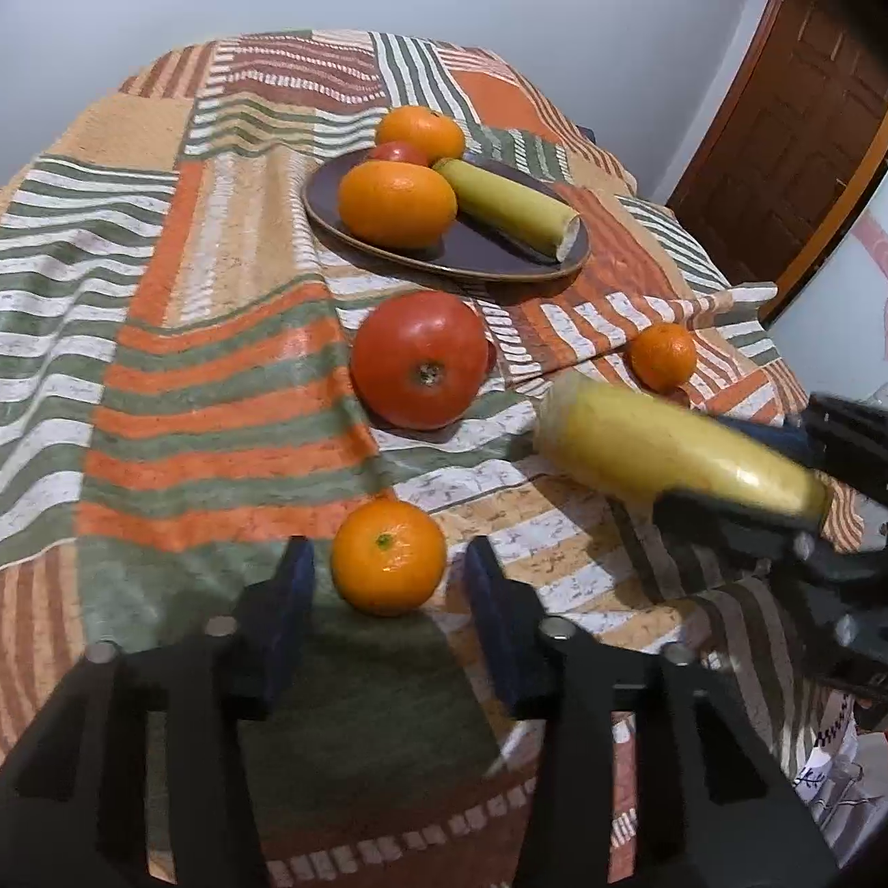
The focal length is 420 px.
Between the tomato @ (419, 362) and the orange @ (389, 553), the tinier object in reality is the orange.
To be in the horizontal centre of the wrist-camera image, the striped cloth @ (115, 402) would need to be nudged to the right.
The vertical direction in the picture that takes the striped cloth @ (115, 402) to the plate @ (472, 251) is up.
